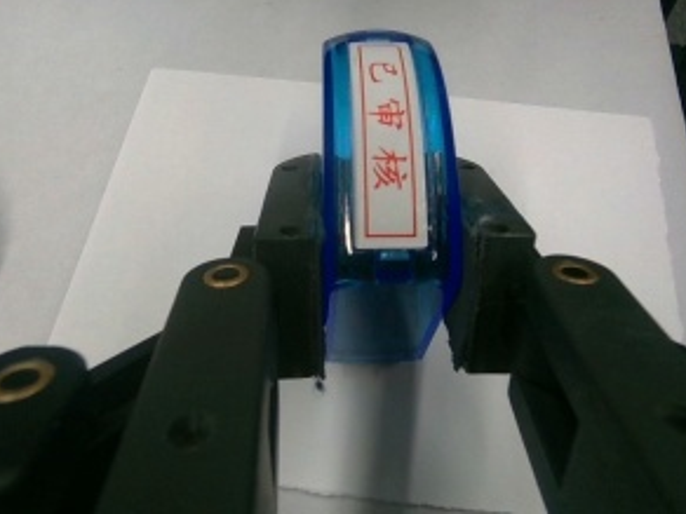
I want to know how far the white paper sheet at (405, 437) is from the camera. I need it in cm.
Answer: 10.9 centimeters
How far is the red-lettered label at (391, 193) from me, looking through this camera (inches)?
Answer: 3.6 inches
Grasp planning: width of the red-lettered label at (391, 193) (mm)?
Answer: 12 millimeters
